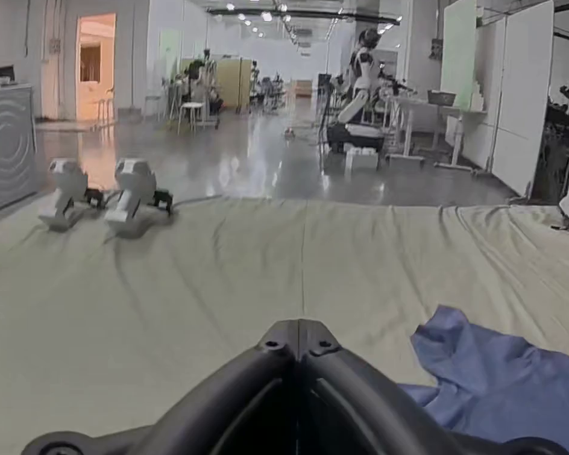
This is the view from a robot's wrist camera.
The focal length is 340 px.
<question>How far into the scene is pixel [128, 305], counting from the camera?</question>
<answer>About 53.9cm</answer>
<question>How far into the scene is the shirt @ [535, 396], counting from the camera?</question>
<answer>About 35.4cm</answer>
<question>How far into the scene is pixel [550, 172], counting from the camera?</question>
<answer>About 313.9cm</answer>
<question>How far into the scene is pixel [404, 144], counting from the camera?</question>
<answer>About 392.9cm</answer>
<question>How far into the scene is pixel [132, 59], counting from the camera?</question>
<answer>About 579.6cm</answer>
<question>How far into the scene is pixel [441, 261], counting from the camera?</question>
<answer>About 71.5cm</answer>
